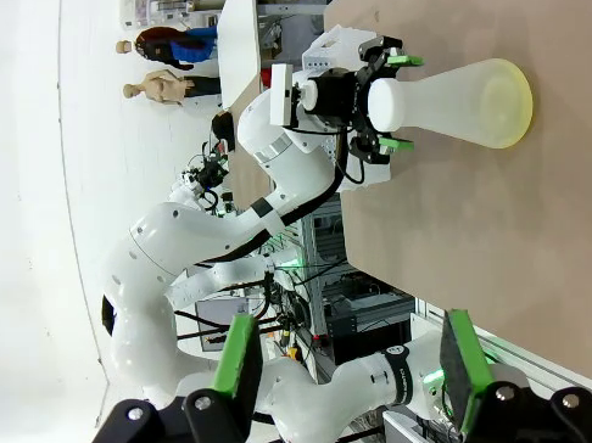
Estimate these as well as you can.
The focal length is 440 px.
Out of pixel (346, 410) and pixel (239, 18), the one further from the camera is pixel (239, 18).
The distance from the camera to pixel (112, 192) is 371 cm.
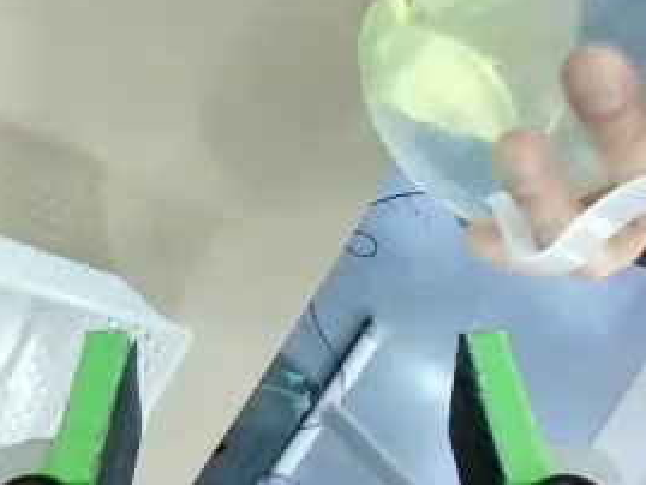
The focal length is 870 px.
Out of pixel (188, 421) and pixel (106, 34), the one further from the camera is pixel (188, 421).
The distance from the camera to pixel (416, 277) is 207 cm.
